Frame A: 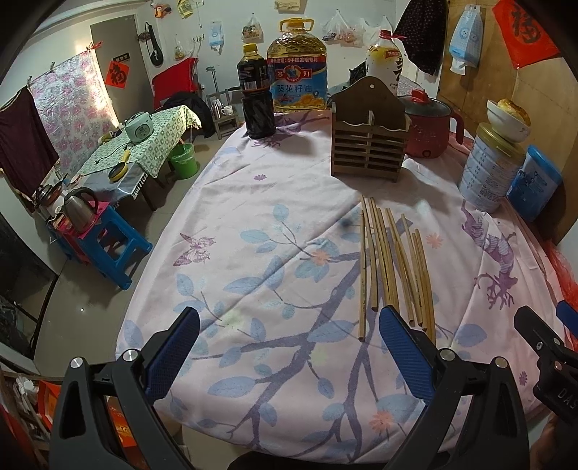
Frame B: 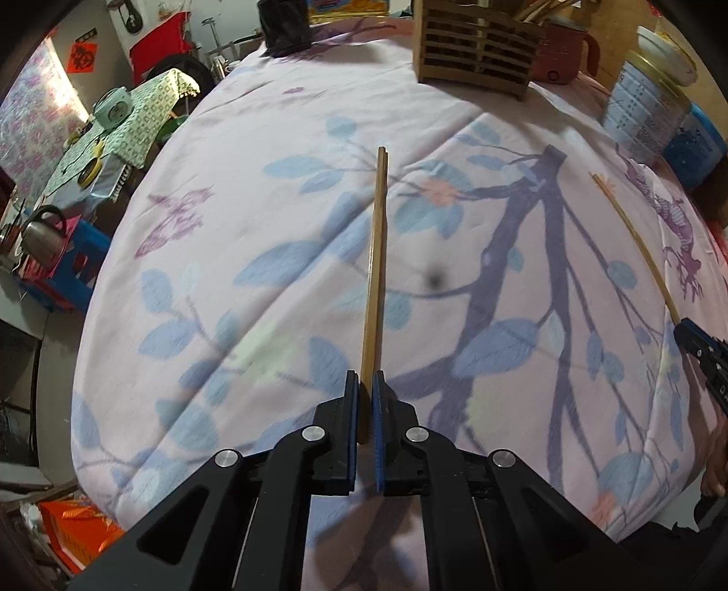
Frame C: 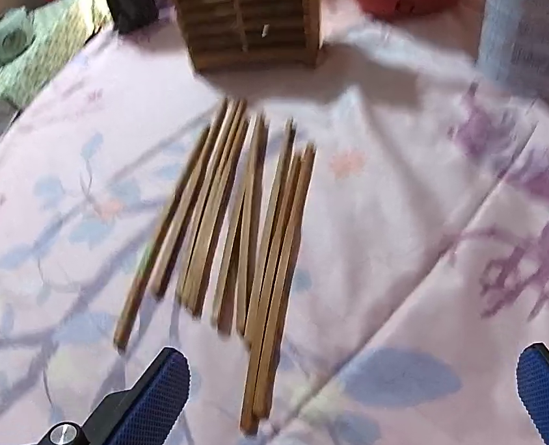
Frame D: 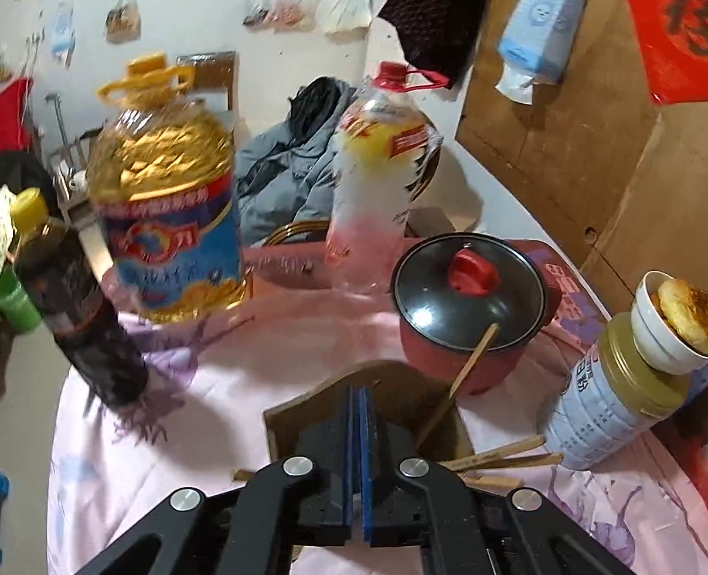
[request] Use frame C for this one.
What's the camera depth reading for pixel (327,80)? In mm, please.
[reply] Approximately 386 millimeters.
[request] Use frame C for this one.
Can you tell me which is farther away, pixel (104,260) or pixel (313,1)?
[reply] Pixel (313,1) is further.
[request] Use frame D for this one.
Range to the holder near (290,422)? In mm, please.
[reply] Depth: 230 millimeters.
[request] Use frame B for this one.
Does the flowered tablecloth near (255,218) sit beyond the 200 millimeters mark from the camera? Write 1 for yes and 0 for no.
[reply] 0
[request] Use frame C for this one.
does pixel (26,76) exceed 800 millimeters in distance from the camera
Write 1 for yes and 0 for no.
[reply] 1
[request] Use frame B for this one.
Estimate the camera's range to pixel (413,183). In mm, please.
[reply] Estimated at 177 millimeters.
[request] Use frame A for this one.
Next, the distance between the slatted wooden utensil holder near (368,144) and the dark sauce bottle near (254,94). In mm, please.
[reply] Straight line: 311 millimeters.
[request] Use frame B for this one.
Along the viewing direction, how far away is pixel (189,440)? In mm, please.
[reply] 116 millimeters from the camera.
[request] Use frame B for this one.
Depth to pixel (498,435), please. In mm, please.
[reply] Pixel (498,435) sits about 119 millimeters away.
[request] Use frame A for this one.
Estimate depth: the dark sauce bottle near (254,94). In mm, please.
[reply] Approximately 452 millimeters.
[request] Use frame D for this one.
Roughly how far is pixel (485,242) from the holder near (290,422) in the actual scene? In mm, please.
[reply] About 310 millimeters apart.
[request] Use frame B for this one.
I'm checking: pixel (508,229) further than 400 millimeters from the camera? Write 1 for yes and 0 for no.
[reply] 0
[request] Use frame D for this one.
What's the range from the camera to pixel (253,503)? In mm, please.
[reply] It's roughly 61 millimeters from the lens.
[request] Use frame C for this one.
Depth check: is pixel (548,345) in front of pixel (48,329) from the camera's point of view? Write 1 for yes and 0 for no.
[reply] 1
